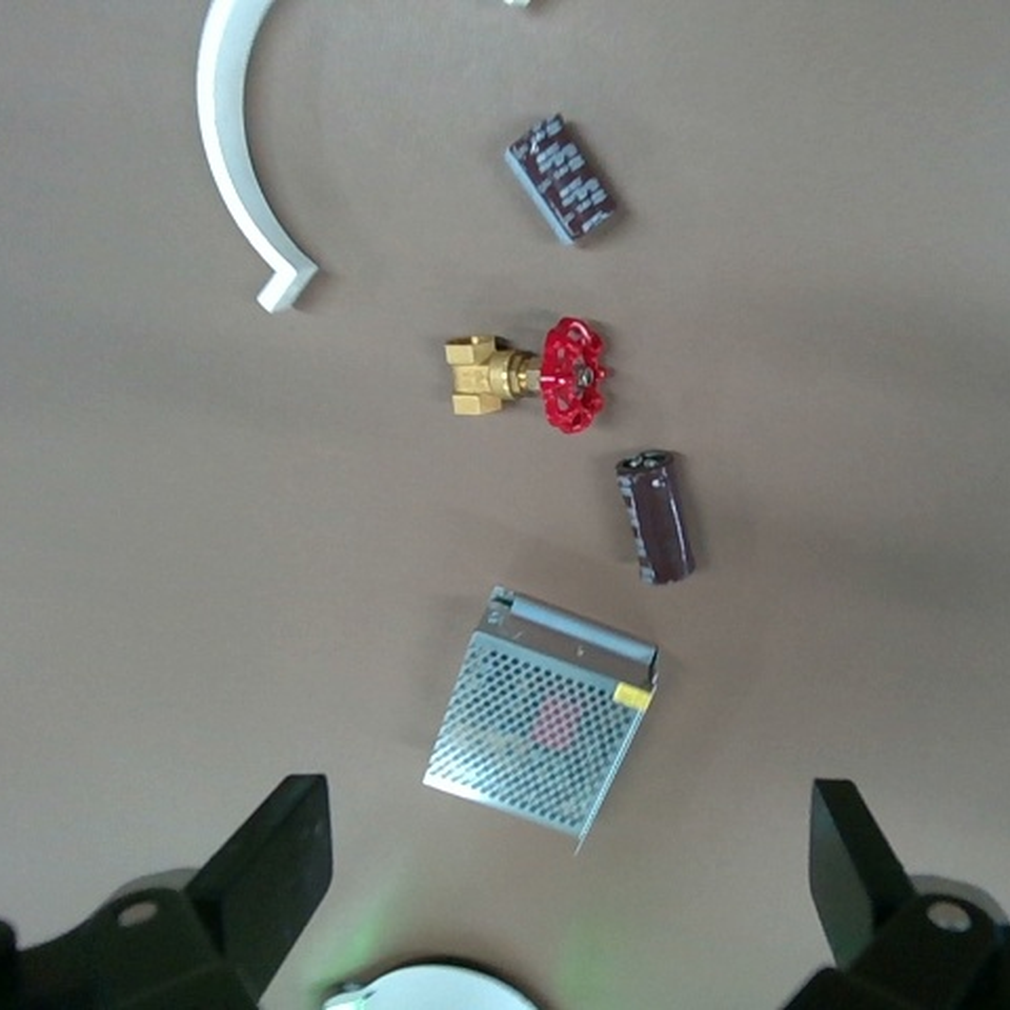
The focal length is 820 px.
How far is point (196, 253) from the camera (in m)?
0.396
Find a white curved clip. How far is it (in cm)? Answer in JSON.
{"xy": [224, 106], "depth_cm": 35.2}
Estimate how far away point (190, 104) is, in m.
0.369
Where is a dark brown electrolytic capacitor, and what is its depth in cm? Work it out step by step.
Position in the image: (649, 485)
Edges: (643, 453), (667, 581)
Apparent size = sqrt((667 - 643)^2 + (581 - 453)^2) = 130 px
Physical size ≈ 6.5 cm
Distance from the camera = focal length * physical size / apparent size = 820 * 6.5 / 130 = 41.0 cm
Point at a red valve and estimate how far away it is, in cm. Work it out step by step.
Position in the image: (569, 369)
Edges: (573, 318), (573, 432)
Apparent size = 432 - 318 = 114 px
Physical size ≈ 5.1 cm
Distance from the camera = focal length * physical size / apparent size = 820 * 5.1 / 114 = 36.7 cm
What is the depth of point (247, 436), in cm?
43.2
